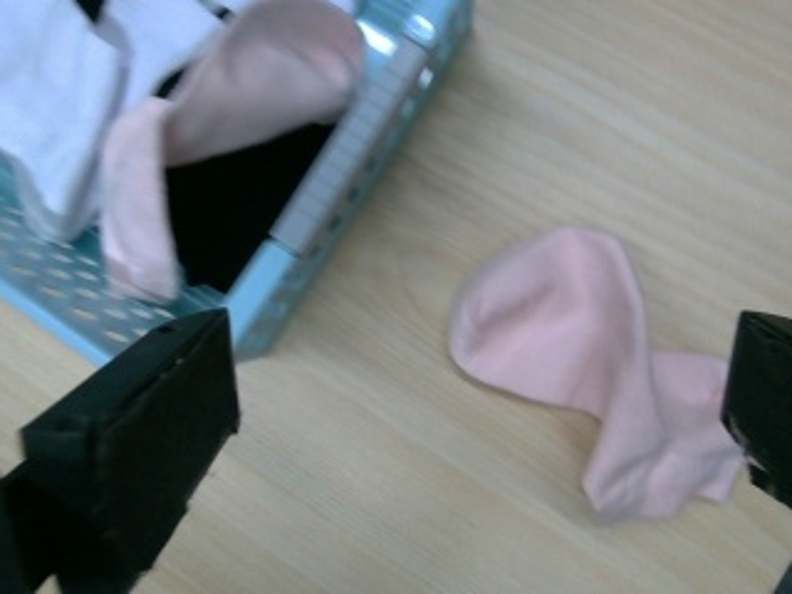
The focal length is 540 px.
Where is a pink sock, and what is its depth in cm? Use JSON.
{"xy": [587, 360], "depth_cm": 24.1}
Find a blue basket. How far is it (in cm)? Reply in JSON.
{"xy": [315, 196], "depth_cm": 17.2}
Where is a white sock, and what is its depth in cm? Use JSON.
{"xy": [18, 85], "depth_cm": 25.5}
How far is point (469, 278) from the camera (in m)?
0.25
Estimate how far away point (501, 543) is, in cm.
23.9
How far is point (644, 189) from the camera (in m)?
0.24
